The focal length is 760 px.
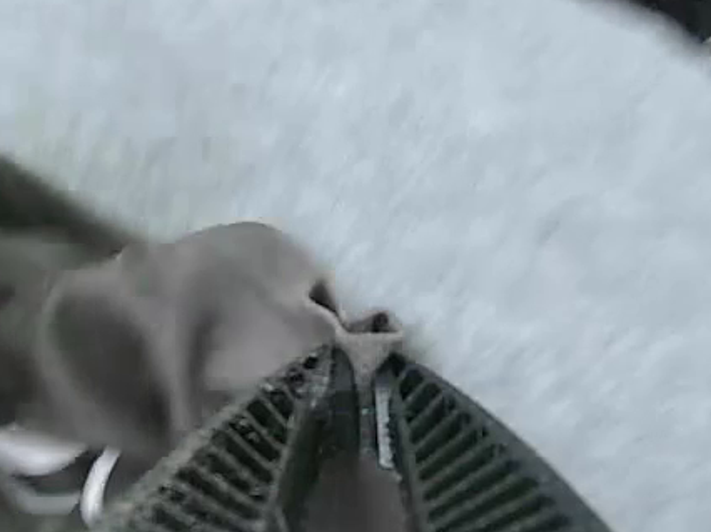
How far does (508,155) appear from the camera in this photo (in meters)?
0.308

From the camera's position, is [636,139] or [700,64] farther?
[700,64]

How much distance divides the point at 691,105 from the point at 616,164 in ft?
0.217

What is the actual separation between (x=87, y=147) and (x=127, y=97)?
2.7 cm

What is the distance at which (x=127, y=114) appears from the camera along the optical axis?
0.910 feet

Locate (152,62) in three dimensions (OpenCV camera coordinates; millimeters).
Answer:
(-77, -77, 293)

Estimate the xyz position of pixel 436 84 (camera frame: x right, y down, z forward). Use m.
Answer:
(0.034, -0.076, 0.316)

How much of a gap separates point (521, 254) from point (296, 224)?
87 millimetres

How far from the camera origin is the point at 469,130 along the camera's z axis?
30.8 centimetres

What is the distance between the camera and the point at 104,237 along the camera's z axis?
0.230m

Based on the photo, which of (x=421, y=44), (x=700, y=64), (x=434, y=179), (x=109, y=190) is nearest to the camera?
(x=109, y=190)

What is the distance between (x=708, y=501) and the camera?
0.257m

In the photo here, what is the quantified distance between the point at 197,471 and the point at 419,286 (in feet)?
0.556

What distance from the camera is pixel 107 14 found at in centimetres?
30.3

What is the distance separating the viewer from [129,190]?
10.12 inches

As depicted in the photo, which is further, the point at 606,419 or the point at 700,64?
the point at 700,64

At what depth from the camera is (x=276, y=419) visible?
4.52 inches

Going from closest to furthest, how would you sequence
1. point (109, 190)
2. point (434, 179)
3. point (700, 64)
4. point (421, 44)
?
point (109, 190), point (434, 179), point (421, 44), point (700, 64)

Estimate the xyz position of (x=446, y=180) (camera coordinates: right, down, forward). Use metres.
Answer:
(0.035, -0.033, 0.292)

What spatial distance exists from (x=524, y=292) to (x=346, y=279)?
0.068m

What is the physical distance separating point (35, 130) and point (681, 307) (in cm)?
24.9

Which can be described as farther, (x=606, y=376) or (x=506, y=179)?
(x=506, y=179)

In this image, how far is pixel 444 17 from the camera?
0.338 m
